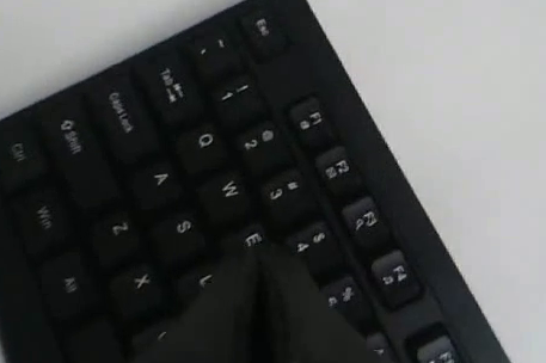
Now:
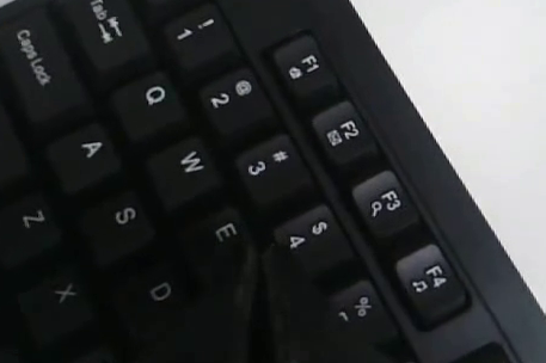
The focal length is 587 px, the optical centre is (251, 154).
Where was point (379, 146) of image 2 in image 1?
[362, 178]
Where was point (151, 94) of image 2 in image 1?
[202, 140]
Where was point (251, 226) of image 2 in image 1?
[270, 235]
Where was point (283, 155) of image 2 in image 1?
[295, 185]
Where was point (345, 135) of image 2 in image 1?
[339, 170]
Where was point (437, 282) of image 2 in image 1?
[400, 277]
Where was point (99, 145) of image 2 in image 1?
[166, 175]
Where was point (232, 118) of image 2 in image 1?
[259, 157]
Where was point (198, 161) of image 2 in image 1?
[235, 188]
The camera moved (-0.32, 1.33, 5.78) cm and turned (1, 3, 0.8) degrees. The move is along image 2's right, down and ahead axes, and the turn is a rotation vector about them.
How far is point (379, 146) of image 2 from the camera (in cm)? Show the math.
In image 1: (362, 178)
Lens distortion: small
Corrected for the turn = (362, 178) rotated by (-1, -3, -0.8) degrees = (331, 187)
Disparity in x = 331 - 379 = -48 px
Pixels from centre = 331 - 251 = 80 px
Depth = (focal length * move right - pixels from centre * move ahead) / disparity = (587 * (-0.32) - 80 * 5.78) / (-48) = (-187.84 - 462.4) / (-48) = -650.24 / (-48) = 13.5 cm
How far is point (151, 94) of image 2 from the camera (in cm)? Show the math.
In image 1: (202, 140)
Lens distortion: small
Corrected for the turn = (202, 140) rotated by (-1, -3, -0.8) degrees = (171, 151)
Disparity in y = 151 - 94 = 57 px
Pixels from centre = 151 - 154 = -3 px
Depth = (focal length * move down - pixels from centre * move ahead) / disparity = (587 * 1.33 - (-3) * 5.78) / 57 = (780.71 - (-17.34)) / 57 = 798.05 / 57 = 14.0 cm
